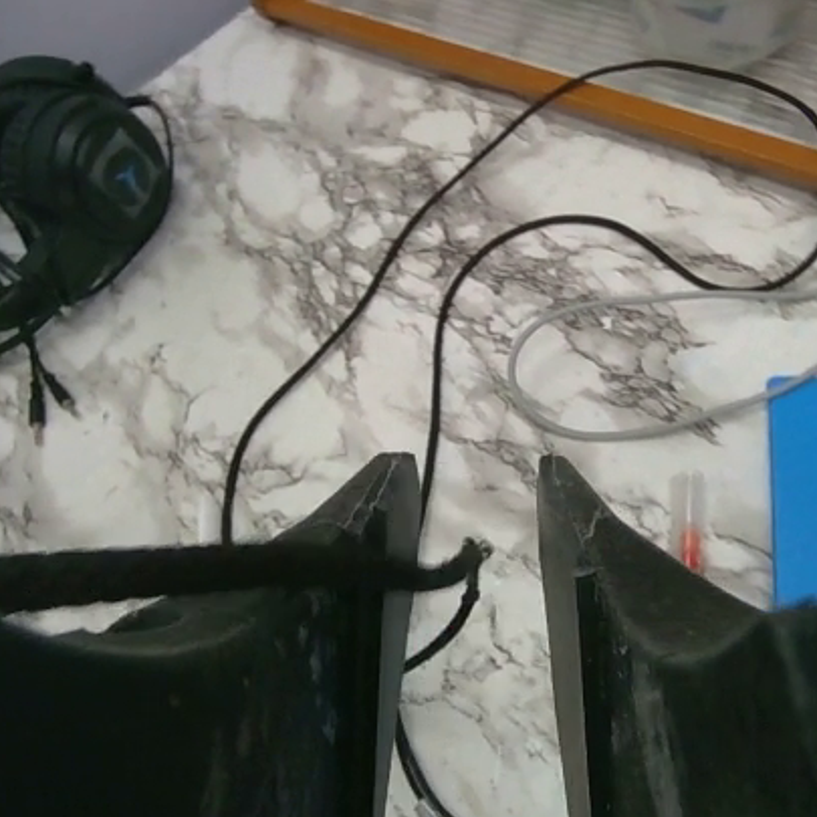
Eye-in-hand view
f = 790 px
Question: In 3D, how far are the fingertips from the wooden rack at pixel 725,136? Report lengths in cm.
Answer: 37.4 centimetres

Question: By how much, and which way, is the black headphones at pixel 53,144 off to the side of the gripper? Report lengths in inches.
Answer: 10.2 inches left

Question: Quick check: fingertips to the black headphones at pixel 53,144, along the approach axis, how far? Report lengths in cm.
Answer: 33.1 centimetres

